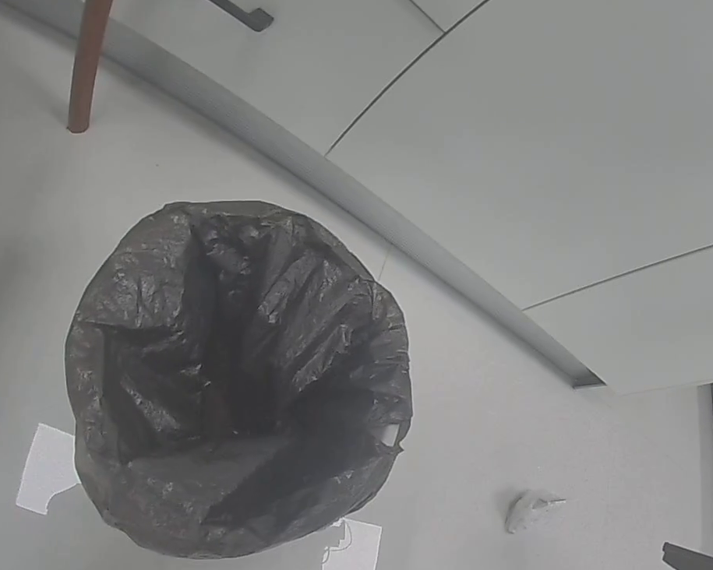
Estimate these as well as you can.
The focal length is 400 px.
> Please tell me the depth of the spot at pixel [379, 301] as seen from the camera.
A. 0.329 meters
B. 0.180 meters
A.
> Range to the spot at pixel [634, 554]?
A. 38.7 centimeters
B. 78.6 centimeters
B.
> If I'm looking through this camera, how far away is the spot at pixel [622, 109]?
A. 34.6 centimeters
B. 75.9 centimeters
A.
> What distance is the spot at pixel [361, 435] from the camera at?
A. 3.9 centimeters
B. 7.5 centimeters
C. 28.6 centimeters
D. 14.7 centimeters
C.
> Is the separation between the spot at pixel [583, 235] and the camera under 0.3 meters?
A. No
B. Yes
A.
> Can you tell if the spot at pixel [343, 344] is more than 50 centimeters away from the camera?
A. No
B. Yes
A.
